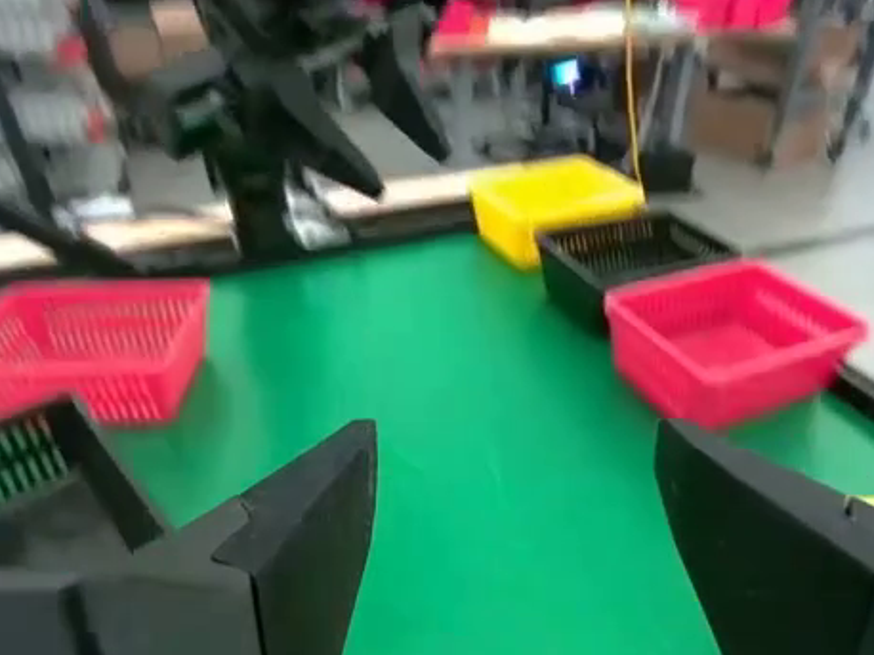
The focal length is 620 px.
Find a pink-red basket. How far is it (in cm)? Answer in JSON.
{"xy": [731, 342], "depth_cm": 49.4}
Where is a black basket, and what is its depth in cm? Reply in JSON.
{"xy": [16, 497], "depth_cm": 35.7}
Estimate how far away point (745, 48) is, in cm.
323.6
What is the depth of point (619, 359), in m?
0.461
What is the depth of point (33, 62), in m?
2.174
